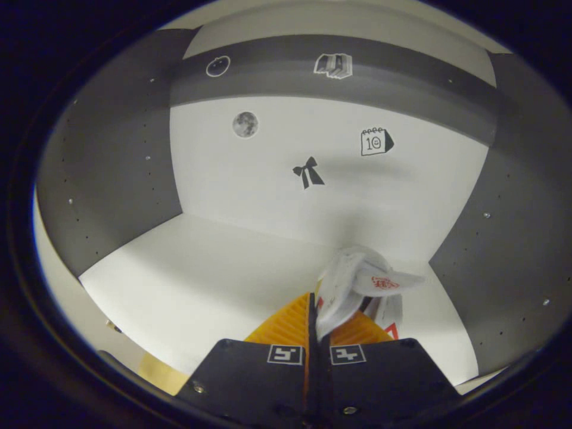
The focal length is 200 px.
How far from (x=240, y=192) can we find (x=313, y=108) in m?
0.175

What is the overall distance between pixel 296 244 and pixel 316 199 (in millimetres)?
89

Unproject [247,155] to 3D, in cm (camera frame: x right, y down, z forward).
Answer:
(-5.6, -9.3, 25.4)

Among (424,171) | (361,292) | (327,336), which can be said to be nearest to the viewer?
(327,336)

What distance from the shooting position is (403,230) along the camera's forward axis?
0.245 meters

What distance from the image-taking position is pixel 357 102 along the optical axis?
174 millimetres

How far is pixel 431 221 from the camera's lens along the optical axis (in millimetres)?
220

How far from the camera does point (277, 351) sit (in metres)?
0.062

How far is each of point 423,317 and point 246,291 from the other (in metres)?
0.215

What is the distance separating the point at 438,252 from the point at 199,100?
0.470 meters

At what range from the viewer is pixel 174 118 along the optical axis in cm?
24.4

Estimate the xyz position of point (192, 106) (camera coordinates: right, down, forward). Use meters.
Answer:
(-0.157, -0.191, 0.226)

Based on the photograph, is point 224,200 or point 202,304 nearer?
point 202,304

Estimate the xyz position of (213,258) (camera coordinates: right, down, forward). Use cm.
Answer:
(-10.3, 6.8, 24.5)

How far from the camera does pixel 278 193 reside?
275 millimetres

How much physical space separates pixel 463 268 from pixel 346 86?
0.302 m

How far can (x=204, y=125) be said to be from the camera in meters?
0.242

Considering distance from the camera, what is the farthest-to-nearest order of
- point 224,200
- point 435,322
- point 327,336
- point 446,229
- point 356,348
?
point 224,200 → point 446,229 → point 435,322 → point 327,336 → point 356,348

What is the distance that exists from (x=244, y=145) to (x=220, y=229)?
166mm

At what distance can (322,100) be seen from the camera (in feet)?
0.606

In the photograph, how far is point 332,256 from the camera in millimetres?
277

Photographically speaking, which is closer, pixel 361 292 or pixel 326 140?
pixel 361 292

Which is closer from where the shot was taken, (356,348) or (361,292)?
(356,348)
